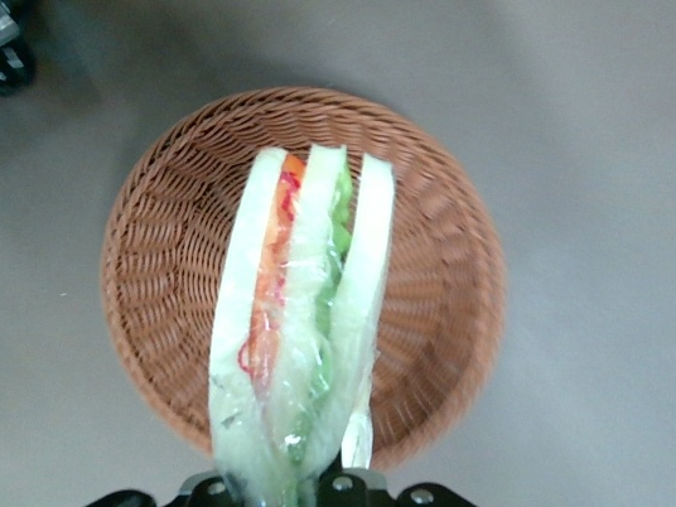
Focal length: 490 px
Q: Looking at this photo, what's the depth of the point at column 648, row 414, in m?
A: ~0.388 m
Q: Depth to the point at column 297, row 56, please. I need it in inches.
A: ~14.7 in
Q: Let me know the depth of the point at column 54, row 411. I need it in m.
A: ~0.453 m
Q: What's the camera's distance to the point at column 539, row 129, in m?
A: ~0.362 m
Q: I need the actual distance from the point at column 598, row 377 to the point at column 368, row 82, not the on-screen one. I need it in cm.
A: ~29.9 cm
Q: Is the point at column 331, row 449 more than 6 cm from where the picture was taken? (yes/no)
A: yes
